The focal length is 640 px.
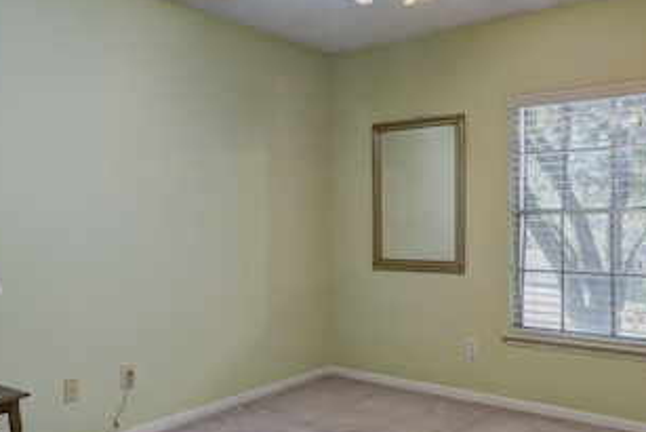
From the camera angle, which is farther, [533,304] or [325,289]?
[325,289]

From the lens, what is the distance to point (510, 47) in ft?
13.4

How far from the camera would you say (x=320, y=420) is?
12.8 feet

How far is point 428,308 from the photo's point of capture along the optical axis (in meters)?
4.50

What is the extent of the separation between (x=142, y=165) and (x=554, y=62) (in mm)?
2552

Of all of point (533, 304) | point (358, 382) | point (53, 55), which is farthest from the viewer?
point (358, 382)

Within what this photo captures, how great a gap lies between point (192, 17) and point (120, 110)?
808mm

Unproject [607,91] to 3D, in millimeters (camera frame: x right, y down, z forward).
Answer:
(1671, -727, 3652)

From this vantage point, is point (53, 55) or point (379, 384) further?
point (379, 384)

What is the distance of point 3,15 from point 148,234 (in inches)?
52.0

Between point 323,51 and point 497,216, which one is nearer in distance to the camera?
point 497,216

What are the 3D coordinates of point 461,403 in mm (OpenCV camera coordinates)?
(931, 1245, 4192)

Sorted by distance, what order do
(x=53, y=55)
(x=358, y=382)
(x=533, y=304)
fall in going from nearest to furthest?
(x=53, y=55) → (x=533, y=304) → (x=358, y=382)

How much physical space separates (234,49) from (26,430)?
8.36 feet

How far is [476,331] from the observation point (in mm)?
4228

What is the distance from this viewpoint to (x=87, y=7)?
352cm

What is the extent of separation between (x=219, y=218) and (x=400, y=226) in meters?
1.32

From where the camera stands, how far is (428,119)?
4.48 meters

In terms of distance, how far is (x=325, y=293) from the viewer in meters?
5.02

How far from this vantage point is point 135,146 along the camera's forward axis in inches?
147

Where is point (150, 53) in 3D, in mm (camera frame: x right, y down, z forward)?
(-987, -938, 3825)

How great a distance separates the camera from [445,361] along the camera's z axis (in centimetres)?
439

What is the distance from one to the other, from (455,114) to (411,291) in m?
1.29
